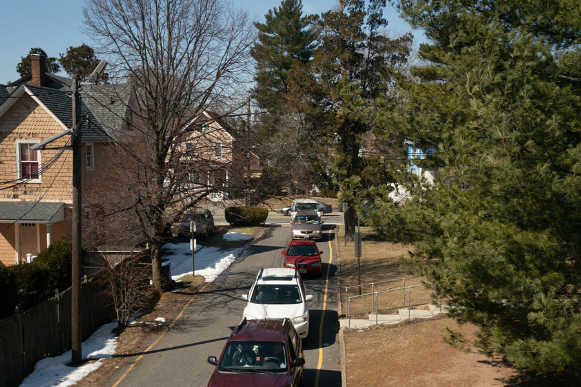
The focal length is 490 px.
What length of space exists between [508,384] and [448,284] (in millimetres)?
3840

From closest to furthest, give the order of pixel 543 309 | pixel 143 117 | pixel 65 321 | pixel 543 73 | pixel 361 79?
pixel 543 309 → pixel 543 73 → pixel 65 321 → pixel 143 117 → pixel 361 79

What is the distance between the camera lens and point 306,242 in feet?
77.5

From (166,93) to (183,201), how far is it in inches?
166

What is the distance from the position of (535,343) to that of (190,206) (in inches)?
548

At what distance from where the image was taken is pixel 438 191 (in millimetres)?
8938

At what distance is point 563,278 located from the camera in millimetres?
6828

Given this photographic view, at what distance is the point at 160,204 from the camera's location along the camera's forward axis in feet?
59.8

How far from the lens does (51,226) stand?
22.2 meters

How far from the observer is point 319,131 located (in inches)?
1104

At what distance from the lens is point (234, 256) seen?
27.3 m

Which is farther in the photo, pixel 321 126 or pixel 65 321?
pixel 321 126

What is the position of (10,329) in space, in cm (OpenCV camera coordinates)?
(-648, 316, 1133)

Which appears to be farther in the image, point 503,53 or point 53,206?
point 53,206

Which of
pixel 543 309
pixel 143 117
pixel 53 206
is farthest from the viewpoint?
pixel 53 206

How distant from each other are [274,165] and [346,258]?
7228 millimetres

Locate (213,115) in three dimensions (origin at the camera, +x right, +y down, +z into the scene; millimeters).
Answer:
(-3143, -3195, 19922)

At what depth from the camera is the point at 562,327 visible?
6.14m

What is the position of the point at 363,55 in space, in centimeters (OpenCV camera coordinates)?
(439, -825, 2927)

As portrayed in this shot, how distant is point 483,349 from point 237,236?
2631cm

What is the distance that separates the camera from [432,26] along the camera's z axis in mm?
9352

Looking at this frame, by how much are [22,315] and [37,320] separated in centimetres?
67

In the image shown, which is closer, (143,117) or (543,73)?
(543,73)
